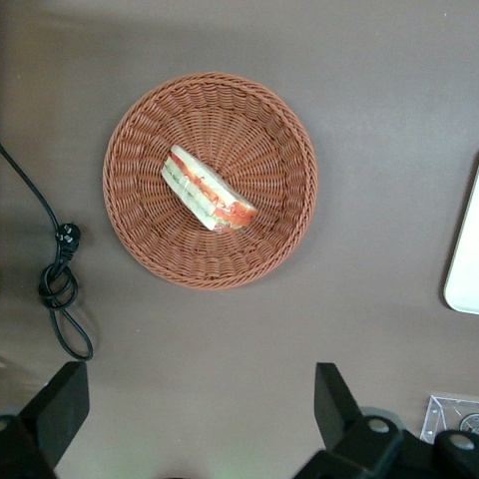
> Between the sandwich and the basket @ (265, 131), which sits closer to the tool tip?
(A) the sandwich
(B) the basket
(A) the sandwich
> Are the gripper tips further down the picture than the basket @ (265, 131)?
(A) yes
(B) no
(A) yes
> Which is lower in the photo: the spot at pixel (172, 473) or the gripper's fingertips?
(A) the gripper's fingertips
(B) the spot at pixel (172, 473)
(B) the spot at pixel (172, 473)
